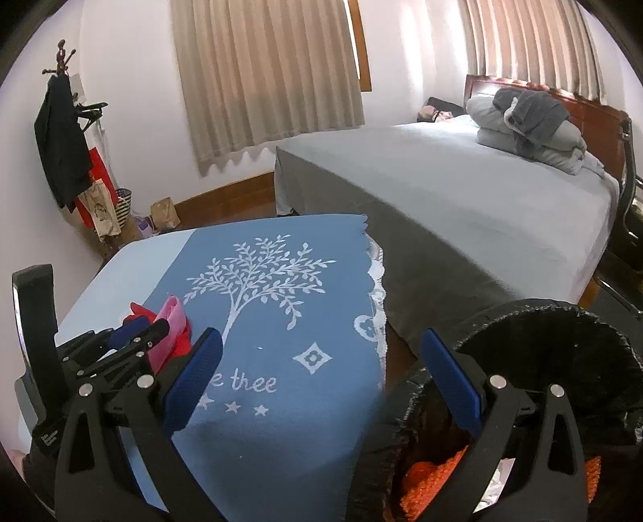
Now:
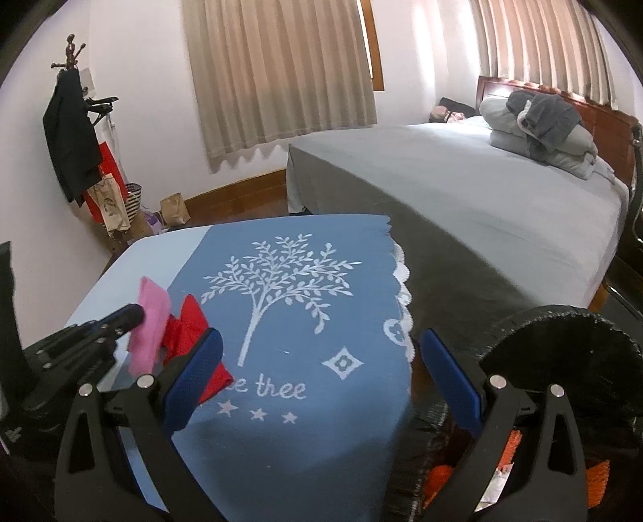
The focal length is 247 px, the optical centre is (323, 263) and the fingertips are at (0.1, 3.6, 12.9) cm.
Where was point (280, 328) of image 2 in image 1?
[255, 326]
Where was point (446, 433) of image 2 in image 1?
[414, 427]
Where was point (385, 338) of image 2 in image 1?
[355, 334]
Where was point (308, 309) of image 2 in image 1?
[282, 307]
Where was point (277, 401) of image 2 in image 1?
[250, 395]
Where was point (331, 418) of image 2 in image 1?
[300, 410]
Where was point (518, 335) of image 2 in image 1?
[492, 329]
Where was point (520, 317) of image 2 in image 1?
[495, 311]
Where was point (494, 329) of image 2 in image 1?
[465, 324]
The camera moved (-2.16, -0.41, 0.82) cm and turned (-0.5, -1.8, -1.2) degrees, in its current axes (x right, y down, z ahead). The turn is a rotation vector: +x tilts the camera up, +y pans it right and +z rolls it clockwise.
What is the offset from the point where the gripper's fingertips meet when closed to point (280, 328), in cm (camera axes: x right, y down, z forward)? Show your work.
Same point in image 1: (255, 326)
Lens distortion: too large to triangulate
Estimated depth ≈ 24.1 cm
Right of the camera ≈ -4.4 cm
Down from the camera ≈ 6.6 cm
Offset = (right, down, depth) − fingertips = (-4.4, 6.6, 24.1) − (0.1, 3.6, 12.9) = (-4.5, 3.0, 11.2) cm
If I closed now, would that point be between the fingertips? no
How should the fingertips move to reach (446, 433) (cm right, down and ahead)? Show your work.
Same point in image 1: (414, 427)
Lens distortion: too large to triangulate
Estimated depth ≈ 12.2 cm
Right of the camera ≈ 8.4 cm
Down from the camera ≈ 11.5 cm
Offset = (right, down, depth) − fingertips = (8.4, 11.5, 12.2) − (0.1, 3.6, 12.9) = (8.3, 7.9, -0.7) cm
If I closed now, would that point be between the fingertips? no
